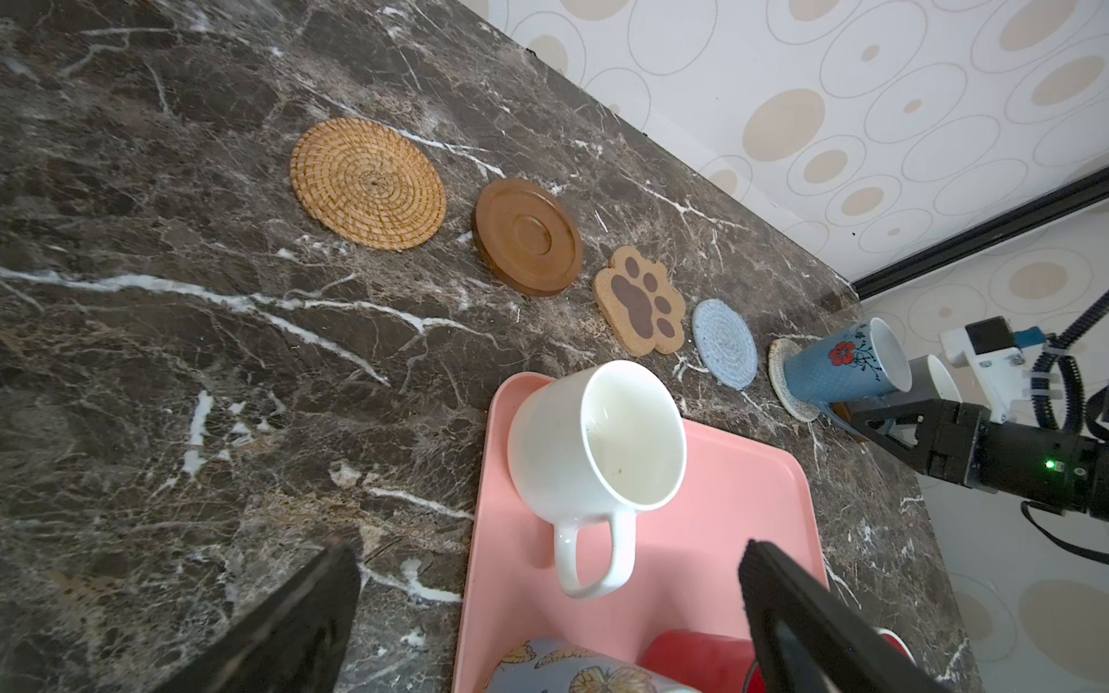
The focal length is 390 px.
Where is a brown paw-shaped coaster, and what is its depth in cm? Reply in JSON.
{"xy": [641, 304], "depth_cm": 40.0}
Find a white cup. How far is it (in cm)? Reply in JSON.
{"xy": [621, 431], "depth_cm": 29.3}
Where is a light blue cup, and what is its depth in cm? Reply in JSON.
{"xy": [856, 364], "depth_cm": 42.0}
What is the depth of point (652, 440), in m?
0.266
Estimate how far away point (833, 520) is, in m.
0.459
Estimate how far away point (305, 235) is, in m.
0.256
